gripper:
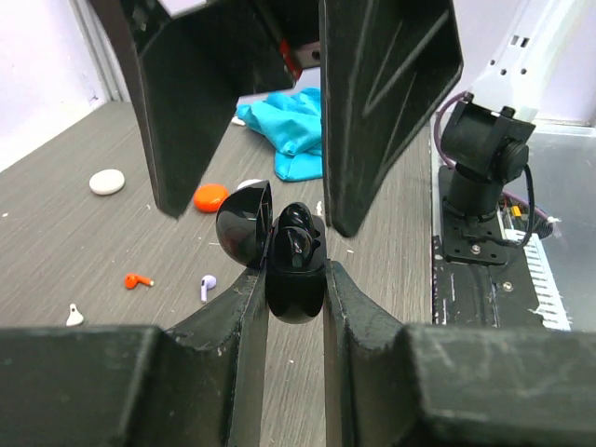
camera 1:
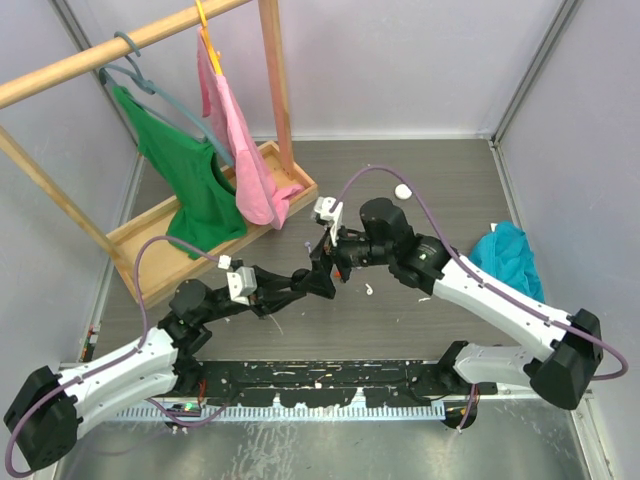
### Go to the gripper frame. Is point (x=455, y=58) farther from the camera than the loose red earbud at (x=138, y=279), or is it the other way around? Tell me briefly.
That would be the loose red earbud at (x=138, y=279).

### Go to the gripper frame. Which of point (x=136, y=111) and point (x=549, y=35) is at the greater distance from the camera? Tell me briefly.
Looks like point (x=549, y=35).

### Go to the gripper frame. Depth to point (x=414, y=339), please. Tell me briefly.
About 0.038 m from the camera.

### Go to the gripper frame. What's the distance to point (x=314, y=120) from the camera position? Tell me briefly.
Somewhere near 0.595 m.

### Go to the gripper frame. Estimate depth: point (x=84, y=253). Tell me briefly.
It's roughly 0.461 m from the lens.

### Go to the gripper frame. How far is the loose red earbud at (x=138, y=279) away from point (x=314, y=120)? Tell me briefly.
Approximately 0.360 m.

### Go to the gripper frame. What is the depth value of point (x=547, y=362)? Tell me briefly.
0.032 m.

